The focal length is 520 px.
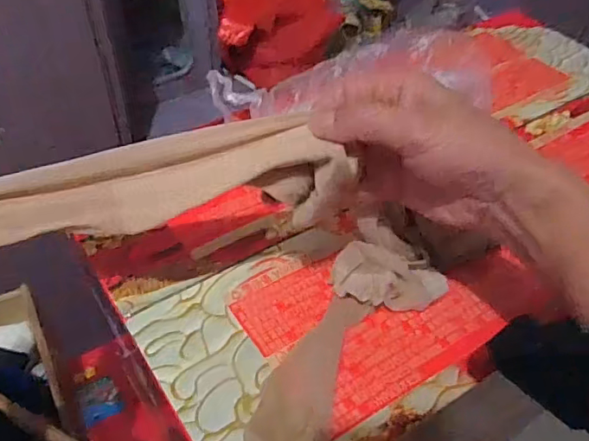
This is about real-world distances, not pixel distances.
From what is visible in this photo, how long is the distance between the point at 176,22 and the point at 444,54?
75.8 centimetres

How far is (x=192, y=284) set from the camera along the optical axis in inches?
15.27

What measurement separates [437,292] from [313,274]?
3.65 inches

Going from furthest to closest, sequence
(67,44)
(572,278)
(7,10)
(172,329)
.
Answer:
(67,44), (7,10), (172,329), (572,278)

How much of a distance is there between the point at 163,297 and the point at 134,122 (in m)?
0.898

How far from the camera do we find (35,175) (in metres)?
0.325

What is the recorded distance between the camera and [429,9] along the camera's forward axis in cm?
153.3

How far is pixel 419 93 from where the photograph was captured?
0.303 m

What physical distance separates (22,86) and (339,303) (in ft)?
2.329

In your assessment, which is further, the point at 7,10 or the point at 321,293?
the point at 7,10

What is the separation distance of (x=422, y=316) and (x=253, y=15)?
39.59 inches

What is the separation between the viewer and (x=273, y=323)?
37.2cm

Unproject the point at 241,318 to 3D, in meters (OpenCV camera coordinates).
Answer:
(-0.039, 0.072, 0.371)

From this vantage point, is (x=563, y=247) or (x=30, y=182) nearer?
(x=563, y=247)

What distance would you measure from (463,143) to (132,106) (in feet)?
3.372

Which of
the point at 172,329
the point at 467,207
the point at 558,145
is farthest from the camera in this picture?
the point at 558,145

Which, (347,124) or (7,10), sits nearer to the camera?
(347,124)

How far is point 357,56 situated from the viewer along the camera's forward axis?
1.668ft

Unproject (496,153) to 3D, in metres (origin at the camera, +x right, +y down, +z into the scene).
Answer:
(0.100, -0.031, 0.276)

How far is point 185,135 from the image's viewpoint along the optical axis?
325mm

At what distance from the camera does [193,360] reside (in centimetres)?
34.4

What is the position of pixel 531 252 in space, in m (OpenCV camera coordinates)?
(0.129, 0.020, 0.297)

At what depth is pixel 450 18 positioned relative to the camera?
1.515 meters
